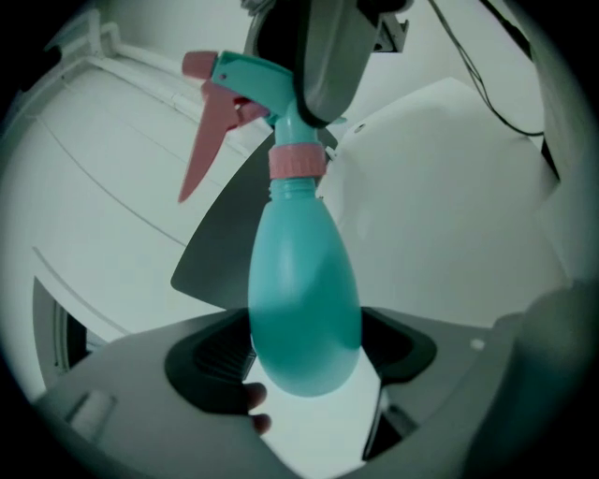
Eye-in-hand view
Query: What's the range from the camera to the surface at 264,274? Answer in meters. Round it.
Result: 0.06 meters.
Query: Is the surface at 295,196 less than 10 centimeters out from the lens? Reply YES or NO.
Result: YES.
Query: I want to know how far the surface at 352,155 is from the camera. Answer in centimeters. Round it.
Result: 43 centimeters.
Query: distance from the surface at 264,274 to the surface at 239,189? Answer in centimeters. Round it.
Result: 35 centimeters.
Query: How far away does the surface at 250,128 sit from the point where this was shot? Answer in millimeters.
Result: 624 millimeters.
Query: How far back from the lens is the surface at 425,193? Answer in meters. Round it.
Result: 0.18 meters.
